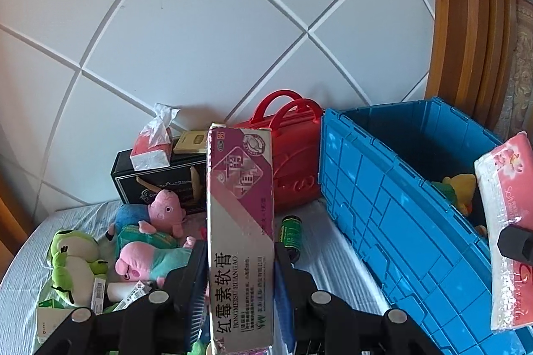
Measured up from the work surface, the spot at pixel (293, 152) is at 8 inches.
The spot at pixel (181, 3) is 21 inches above the work surface.
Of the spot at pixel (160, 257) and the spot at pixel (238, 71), the spot at pixel (160, 257) is lower.
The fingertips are 16 inches off the work surface.
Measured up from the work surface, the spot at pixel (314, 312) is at 17 inches.
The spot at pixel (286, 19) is 18 inches above the work surface.
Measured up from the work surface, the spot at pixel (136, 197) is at 4 inches.
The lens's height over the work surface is 20 inches.
